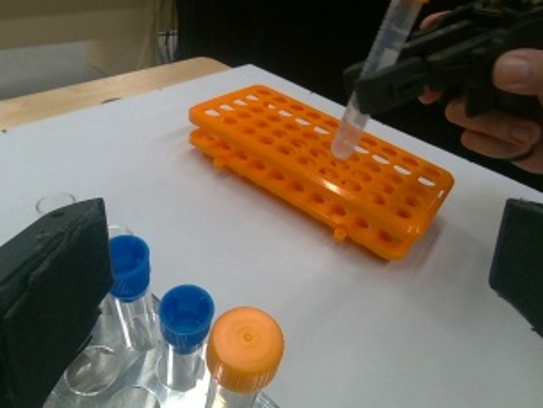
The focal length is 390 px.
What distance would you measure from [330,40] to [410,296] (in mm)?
1038

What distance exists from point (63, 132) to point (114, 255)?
0.328m

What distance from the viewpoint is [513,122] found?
26.0 cm

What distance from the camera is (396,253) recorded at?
1.015 feet

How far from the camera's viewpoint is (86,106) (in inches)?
18.92

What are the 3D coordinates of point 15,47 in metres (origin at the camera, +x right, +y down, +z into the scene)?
(-0.944, -0.577, 1.384)

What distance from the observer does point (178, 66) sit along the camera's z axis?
0.639 metres

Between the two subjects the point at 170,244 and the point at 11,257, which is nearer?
the point at 11,257

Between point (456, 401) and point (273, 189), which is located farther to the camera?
point (273, 189)

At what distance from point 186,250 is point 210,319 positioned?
19.0cm

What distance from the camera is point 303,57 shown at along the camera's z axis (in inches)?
49.60

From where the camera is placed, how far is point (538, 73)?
21.0 cm

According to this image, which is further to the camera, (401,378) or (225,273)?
(225,273)

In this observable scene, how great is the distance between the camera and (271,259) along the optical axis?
30.9 cm

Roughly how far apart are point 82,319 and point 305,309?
0.219 m

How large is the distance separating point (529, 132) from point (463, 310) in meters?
0.140

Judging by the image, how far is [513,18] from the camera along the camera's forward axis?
22.1 cm

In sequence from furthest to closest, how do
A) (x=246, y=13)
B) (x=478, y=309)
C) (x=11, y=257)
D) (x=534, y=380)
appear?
(x=246, y=13), (x=478, y=309), (x=534, y=380), (x=11, y=257)

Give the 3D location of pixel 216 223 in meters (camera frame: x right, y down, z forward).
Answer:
(-0.047, 0.017, 0.330)

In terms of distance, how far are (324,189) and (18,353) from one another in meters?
0.280

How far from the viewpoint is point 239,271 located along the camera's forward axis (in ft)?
0.958

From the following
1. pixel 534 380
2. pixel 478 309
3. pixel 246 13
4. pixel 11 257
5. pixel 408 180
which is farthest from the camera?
pixel 246 13

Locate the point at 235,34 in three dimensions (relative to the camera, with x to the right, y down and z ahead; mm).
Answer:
(-131, -618, 1408)
